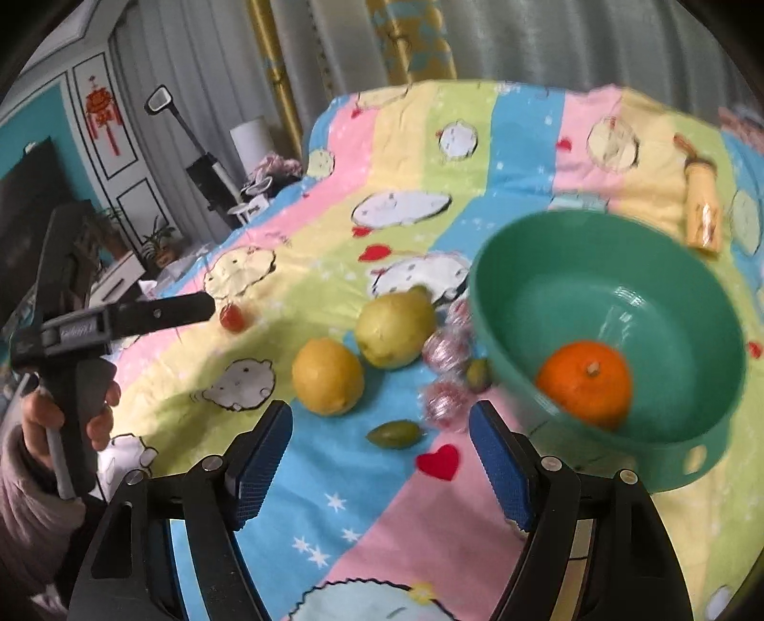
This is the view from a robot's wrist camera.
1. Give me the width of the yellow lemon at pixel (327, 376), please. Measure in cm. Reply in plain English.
The width of the yellow lemon at pixel (327, 376) is 5.5 centimeters.
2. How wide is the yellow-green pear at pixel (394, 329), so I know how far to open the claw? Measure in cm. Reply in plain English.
The physical width of the yellow-green pear at pixel (394, 329) comes out to 6.2 centimeters.
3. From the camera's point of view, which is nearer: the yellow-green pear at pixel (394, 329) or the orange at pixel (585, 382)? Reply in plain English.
Of the orange at pixel (585, 382) and the yellow-green pear at pixel (394, 329), the one nearer the lens is the orange.
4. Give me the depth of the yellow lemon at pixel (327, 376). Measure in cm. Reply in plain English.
The distance from the camera to the yellow lemon at pixel (327, 376) is 19.0 centimeters.
